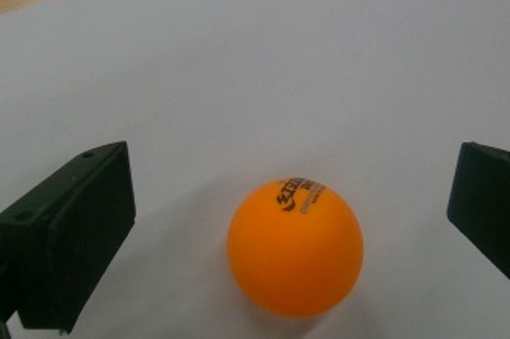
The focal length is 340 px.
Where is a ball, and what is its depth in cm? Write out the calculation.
Pixel: (296, 247)
Opposite edges: (295, 178), (295, 317)
Span in the image = 317 - 178 = 139 px
True span ≈ 3.8 cm
Distance = focal length · true span / span in the image = 340 · 3.8 / 139 = 9.3 cm
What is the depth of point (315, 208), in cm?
9.1
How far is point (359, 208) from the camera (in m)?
0.132
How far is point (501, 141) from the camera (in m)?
0.155
